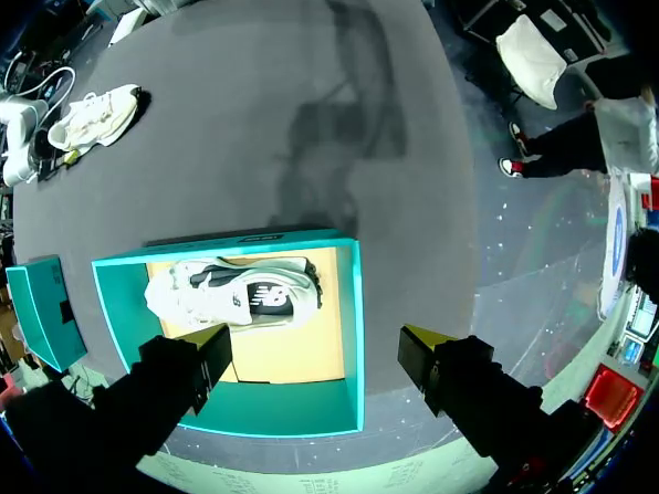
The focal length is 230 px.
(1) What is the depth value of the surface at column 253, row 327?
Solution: 29 centimeters.
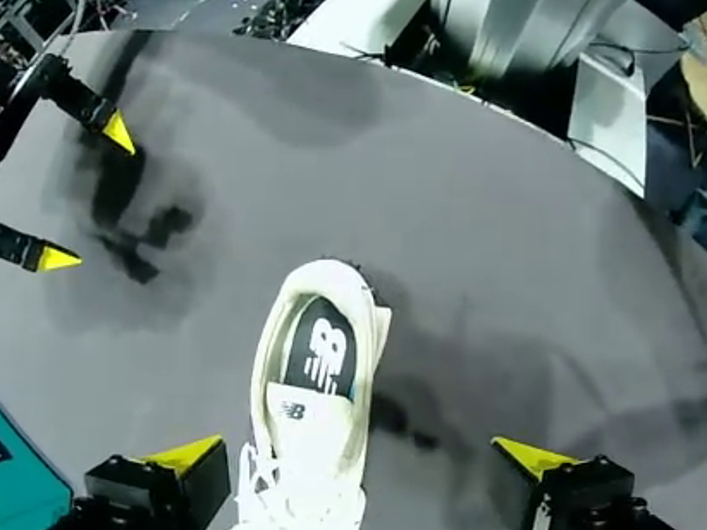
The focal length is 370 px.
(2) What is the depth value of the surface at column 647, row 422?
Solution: 28 centimeters.
